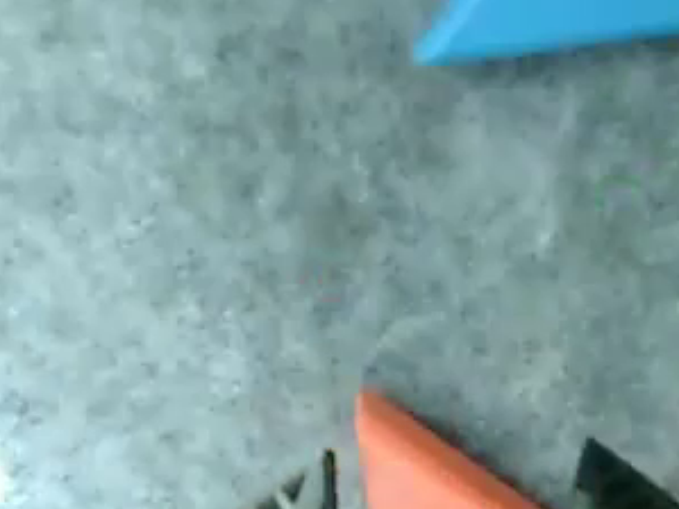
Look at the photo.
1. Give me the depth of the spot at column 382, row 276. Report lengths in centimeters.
11.5 cm
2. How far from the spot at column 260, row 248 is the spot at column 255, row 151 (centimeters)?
1.1 cm
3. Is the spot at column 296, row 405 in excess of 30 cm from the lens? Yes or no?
no
